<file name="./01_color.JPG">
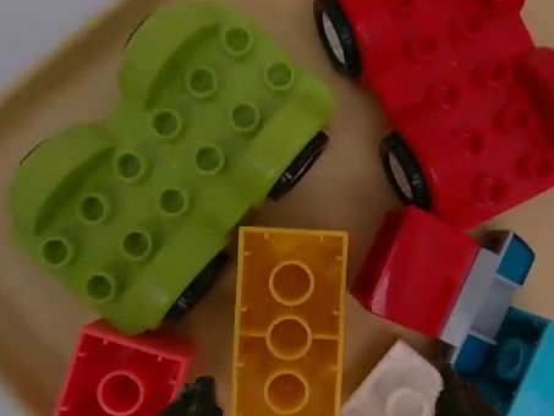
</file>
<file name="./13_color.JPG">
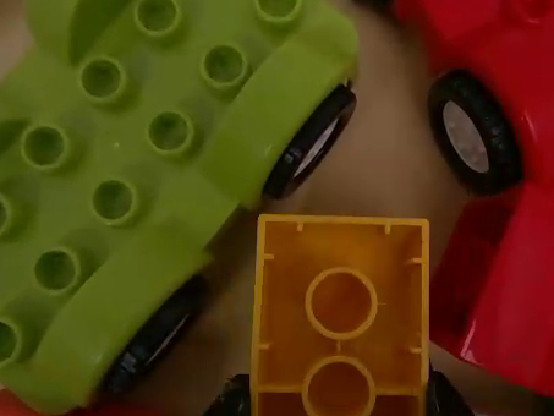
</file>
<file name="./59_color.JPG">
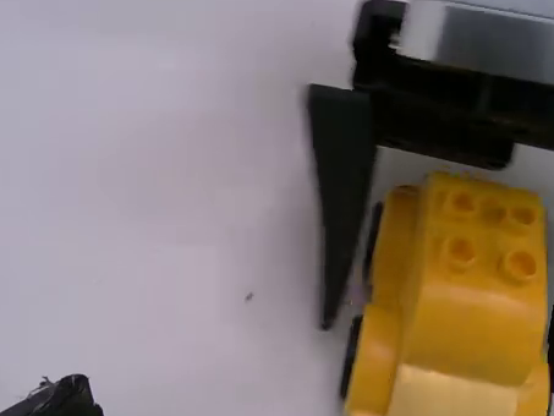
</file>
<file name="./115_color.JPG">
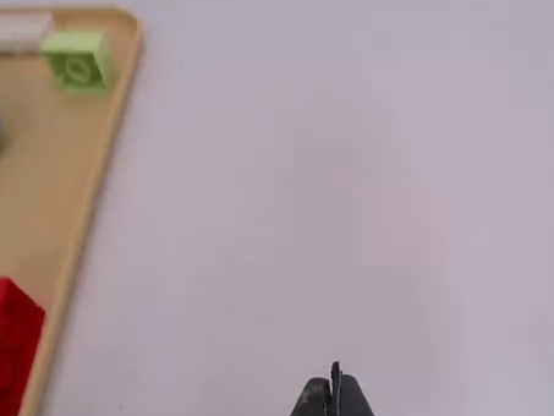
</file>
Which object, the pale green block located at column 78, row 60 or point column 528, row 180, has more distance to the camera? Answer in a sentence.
Depth comparison of the pale green block located at column 78, row 60 and point column 528, row 180: the farther is the pale green block located at column 78, row 60.
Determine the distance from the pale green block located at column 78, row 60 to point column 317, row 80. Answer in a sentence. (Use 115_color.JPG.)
Point column 317, row 80 lies at a distance from the pale green block located at column 78, row 60 of about 5.6 inches.
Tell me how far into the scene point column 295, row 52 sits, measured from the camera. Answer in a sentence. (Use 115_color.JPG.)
From where the picture was taken, point column 295, row 52 is about 12.9 inches away.
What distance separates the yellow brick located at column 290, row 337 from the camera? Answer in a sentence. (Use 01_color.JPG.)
Along the camera's viewing axis, the yellow brick located at column 290, row 337 is 5.5 inches out.
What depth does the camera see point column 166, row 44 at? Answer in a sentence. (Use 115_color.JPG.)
Point column 166, row 44 sits 13.4 inches from the camera.
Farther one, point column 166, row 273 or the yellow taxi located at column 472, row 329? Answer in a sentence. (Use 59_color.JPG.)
When point column 166, row 273 and the yellow taxi located at column 472, row 329 are compared by camera distance, the farther is point column 166, row 273.
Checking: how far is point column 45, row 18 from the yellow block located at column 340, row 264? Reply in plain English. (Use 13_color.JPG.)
Straight-line distance, point column 45, row 18 to the yellow block located at column 340, row 264: 2.8 inches.
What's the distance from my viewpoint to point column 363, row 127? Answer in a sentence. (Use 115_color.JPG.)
From where the picture was taken, point column 363, row 127 is about 11.0 inches away.
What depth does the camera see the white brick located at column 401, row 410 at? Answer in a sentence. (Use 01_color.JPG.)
The white brick located at column 401, row 410 appears at a camera distance of 5.5 inches.
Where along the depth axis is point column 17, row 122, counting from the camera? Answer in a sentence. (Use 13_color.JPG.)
Point column 17, row 122 lies at roughly 3.8 inches from the camera.
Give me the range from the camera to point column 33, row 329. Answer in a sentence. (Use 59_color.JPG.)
From where the picture was taken, point column 33, row 329 is about 6.9 inches away.
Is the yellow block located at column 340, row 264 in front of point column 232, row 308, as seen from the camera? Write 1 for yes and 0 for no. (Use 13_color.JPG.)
1
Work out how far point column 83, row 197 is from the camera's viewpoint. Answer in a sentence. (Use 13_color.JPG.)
The distance between the lens and point column 83, row 197 is 3.8 inches.
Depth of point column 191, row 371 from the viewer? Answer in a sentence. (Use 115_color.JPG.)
Measured from the camera, point column 191, row 371 is 7.8 inches away.
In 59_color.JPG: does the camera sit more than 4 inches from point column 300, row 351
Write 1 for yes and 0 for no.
1
